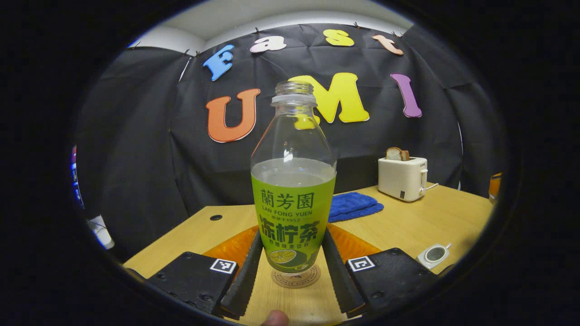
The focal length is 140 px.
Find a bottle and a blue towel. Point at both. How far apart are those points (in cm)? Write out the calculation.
Bottle: pixel (292, 161), depth ≈ 8.1 cm
Blue towel: pixel (353, 205), depth ≈ 40.3 cm
Gap across the image ≈ 24.0 cm
Depth gap = 40.3 − 8.1 = 32.2 cm
Distance = √(gap across the image² + depth gap²) = √(24.0² + 32.2²) = 40.2 cm
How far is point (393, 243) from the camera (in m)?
0.21
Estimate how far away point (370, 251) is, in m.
0.07
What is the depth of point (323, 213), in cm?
9.2
